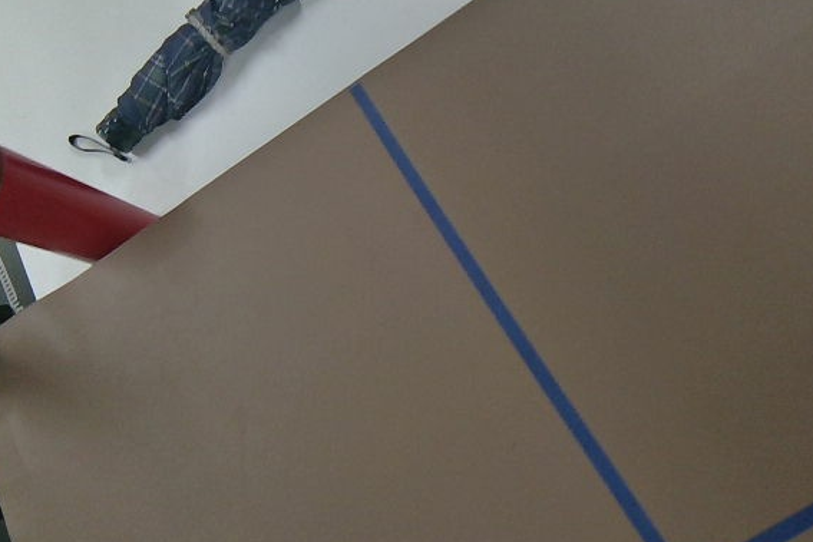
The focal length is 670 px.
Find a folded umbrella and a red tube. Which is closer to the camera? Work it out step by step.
Folded umbrella: at (200, 43), depth ~ 55.8 cm
Red tube: at (33, 210), depth ~ 43.8 cm
Comparison: 43.8 < 55.8
Closer: red tube
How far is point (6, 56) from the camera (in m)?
0.622
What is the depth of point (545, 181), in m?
0.440
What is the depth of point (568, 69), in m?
0.454
